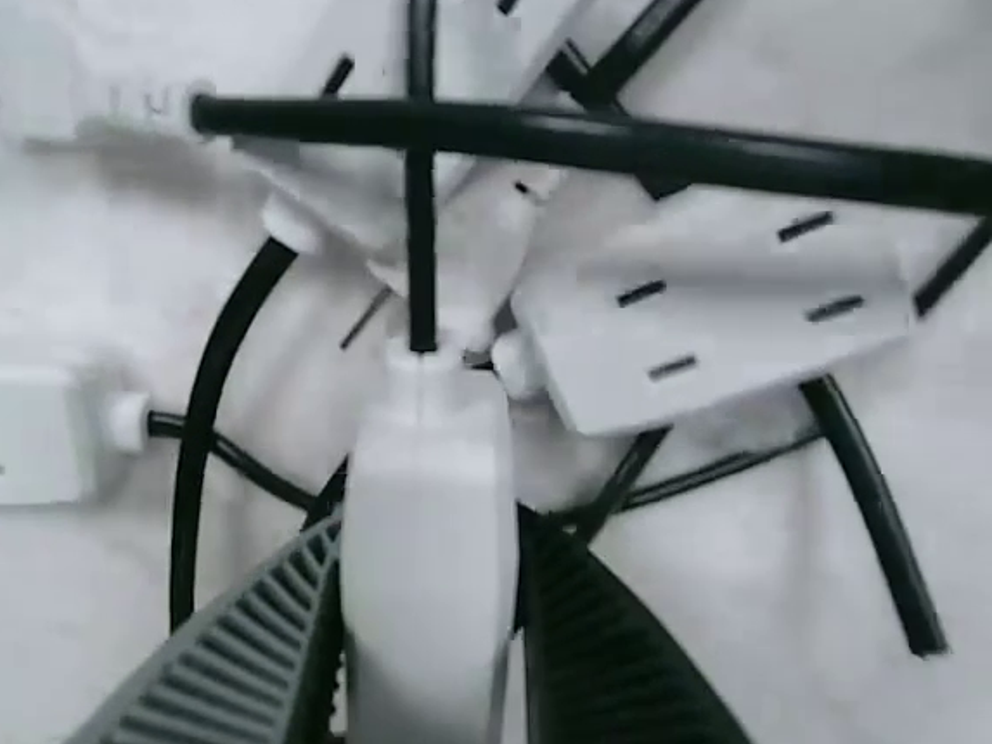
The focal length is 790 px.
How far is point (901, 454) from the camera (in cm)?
13.0
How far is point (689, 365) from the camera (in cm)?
11.4
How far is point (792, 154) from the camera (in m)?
0.075
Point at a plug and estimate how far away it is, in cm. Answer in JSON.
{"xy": [6, 424], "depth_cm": 13.5}
